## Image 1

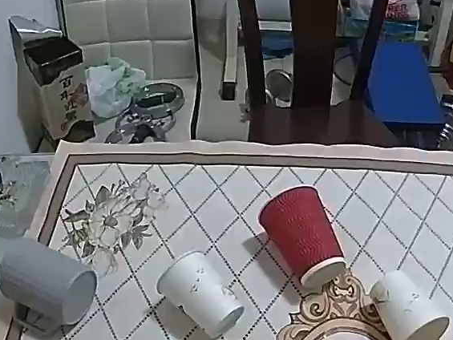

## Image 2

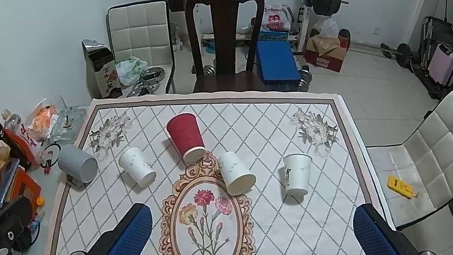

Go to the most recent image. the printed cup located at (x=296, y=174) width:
0.058 m
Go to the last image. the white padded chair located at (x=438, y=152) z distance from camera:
0.871 m
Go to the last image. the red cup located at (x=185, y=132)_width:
0.083 m
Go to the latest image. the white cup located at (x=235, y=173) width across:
0.062 m
